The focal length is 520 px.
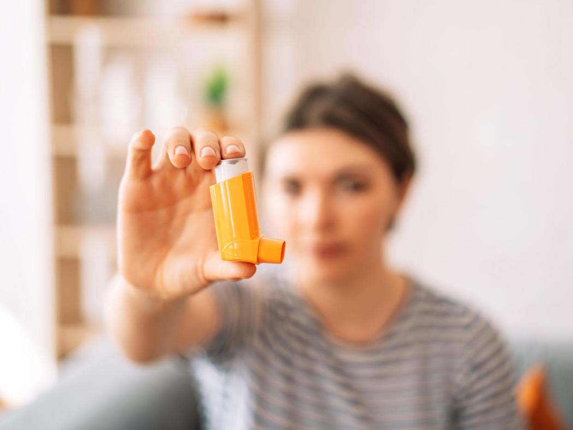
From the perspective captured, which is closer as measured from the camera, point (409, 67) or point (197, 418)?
point (197, 418)

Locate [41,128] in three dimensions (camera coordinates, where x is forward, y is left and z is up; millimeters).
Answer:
(2123, 1005, 356)

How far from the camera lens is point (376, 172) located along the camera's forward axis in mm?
1019

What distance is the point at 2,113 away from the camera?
2135 millimetres

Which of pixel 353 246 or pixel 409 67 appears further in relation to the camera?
pixel 409 67

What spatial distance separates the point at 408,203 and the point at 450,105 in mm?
437

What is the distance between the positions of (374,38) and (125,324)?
5.86ft

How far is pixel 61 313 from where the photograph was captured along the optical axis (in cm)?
241

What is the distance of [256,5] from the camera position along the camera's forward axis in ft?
6.71

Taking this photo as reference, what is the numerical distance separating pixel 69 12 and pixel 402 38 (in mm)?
1438

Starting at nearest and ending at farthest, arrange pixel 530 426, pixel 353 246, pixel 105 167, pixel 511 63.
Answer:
pixel 353 246
pixel 530 426
pixel 511 63
pixel 105 167

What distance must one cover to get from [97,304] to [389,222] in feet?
5.79

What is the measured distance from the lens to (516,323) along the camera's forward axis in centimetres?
220

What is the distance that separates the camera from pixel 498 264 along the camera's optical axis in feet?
7.14

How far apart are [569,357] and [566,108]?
99 centimetres

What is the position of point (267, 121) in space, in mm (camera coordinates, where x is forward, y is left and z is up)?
(2244, 81, 405)

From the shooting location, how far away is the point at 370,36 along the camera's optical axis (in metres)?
2.17

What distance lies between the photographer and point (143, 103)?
2.17 meters

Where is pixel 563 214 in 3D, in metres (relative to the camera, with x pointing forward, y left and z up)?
(2.08, -1.11, 0.00)

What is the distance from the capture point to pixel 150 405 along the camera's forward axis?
1.21 metres

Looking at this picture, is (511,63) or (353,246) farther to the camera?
(511,63)

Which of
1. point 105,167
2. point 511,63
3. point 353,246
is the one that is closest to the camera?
point 353,246

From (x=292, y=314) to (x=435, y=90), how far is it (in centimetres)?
143
